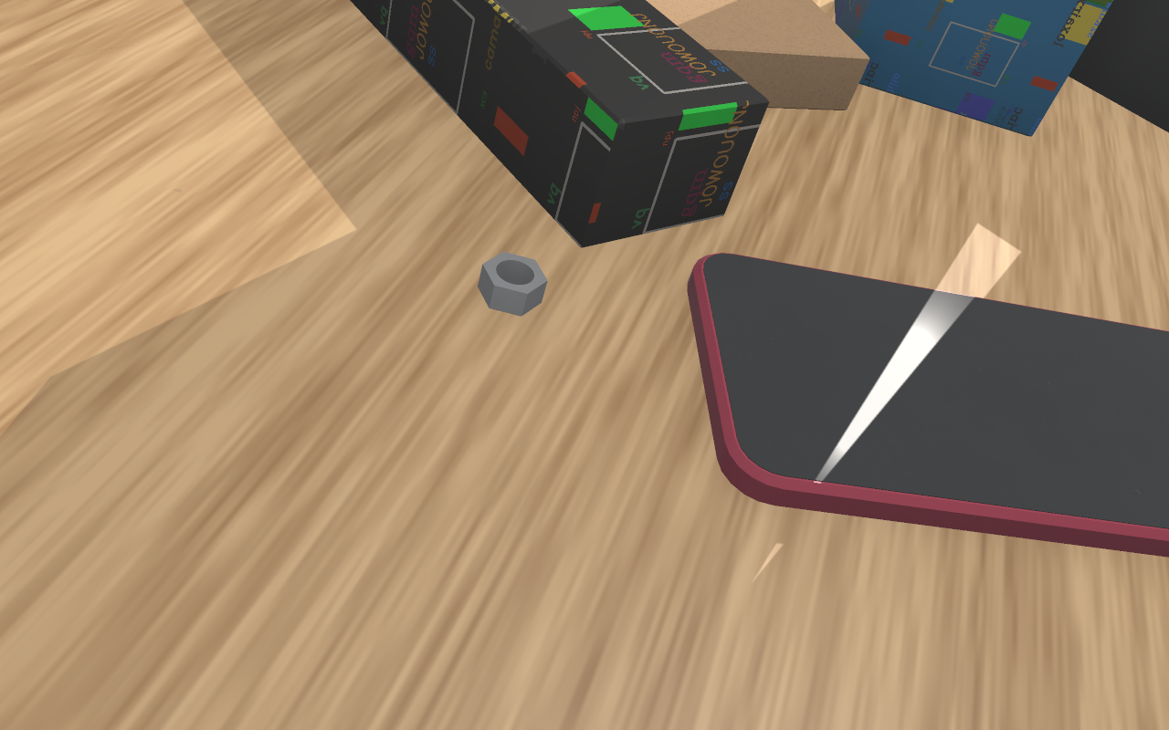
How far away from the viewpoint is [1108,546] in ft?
0.73

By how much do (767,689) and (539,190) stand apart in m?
0.14

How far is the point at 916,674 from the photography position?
0.620ft

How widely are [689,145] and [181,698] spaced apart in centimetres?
16.6

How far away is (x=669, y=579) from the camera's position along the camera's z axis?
0.627ft

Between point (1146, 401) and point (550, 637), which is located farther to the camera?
point (1146, 401)

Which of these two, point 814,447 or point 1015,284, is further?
point 1015,284

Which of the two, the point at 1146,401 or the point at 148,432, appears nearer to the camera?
the point at 148,432

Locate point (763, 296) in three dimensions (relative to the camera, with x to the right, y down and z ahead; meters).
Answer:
(0.042, -0.016, 0.249)

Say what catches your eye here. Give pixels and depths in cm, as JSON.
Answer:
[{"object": "nut", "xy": [511, 284], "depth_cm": 23.1}]

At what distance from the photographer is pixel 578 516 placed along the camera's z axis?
0.646ft

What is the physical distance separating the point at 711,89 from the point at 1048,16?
0.16 metres

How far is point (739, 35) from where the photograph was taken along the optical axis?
32.6 cm

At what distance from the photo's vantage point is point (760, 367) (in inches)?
9.01

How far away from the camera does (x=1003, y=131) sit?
1.218 feet

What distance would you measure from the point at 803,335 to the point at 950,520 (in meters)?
0.05

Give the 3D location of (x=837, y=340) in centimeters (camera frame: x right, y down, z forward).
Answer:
(5.8, -0.6, 24.3)

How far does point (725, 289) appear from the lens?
24.7cm
